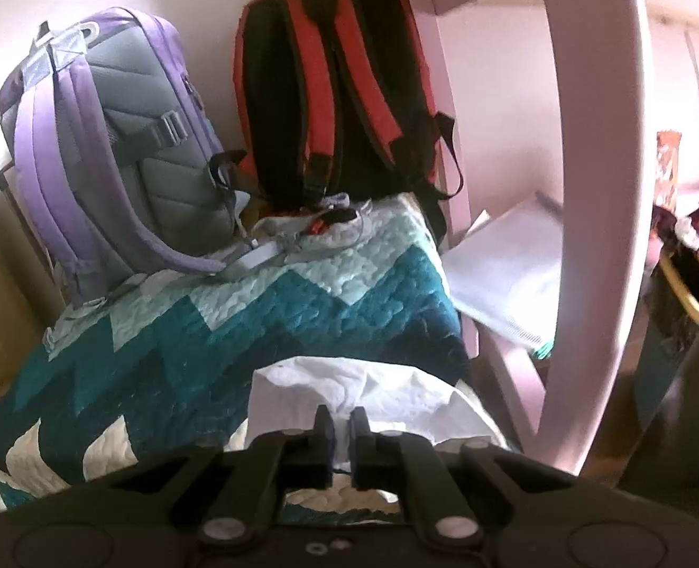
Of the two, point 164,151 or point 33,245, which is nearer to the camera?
point 164,151

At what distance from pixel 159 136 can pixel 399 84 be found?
31.5 cm

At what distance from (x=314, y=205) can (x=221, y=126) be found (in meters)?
0.213

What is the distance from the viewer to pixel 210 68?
1.710 ft

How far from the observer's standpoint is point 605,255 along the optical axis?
190 mm

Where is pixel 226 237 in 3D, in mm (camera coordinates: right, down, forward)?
(-171, -66, 527)

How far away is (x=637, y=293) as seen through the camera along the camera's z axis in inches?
7.45

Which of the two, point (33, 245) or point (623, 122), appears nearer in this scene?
point (623, 122)

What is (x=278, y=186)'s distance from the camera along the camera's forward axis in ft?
1.704

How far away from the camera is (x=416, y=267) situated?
0.389 meters

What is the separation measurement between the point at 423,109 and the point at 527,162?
243mm

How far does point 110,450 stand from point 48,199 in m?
0.311

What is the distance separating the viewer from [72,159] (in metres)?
0.376

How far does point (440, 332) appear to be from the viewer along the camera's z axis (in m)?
0.301

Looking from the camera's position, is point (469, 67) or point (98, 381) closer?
point (98, 381)

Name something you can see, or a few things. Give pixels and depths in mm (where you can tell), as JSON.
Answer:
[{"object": "teal zigzag quilt", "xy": [224, 328], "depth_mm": 383}, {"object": "red-and-black backpack", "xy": [340, 85], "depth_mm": 475}, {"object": "pink desk leg", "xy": [594, 175], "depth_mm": 177}, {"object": "purple backpack", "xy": [113, 138], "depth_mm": 401}, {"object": "white tissue", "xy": [367, 386]}]

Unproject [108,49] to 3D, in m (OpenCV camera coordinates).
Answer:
(-0.287, -0.295, 0.347)

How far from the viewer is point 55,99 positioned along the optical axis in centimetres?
34.5
